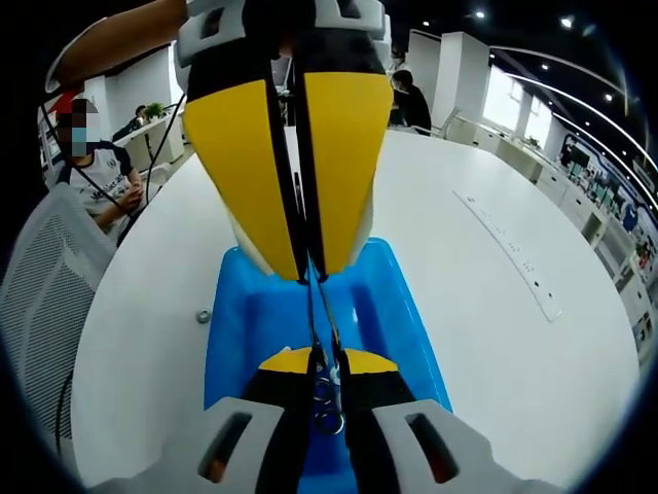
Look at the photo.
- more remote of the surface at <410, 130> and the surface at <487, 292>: the surface at <410, 130>
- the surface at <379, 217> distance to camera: 10.9 inches
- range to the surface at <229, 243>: 9.0 inches
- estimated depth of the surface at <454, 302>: 7.4 inches
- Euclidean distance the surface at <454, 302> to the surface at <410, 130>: 90.9 inches
